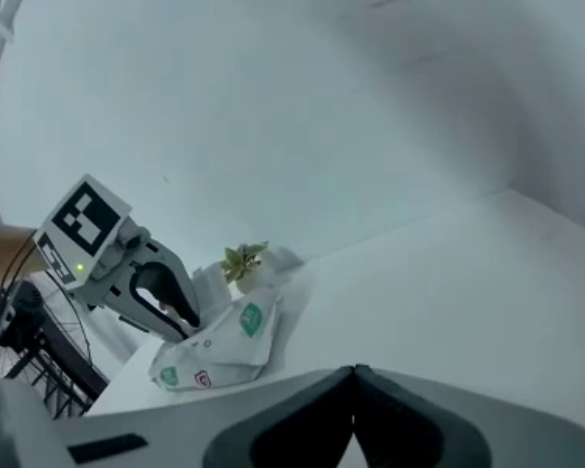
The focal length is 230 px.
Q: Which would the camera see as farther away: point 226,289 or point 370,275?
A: point 226,289
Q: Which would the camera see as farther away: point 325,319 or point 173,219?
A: point 173,219
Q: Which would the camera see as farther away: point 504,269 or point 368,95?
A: point 368,95
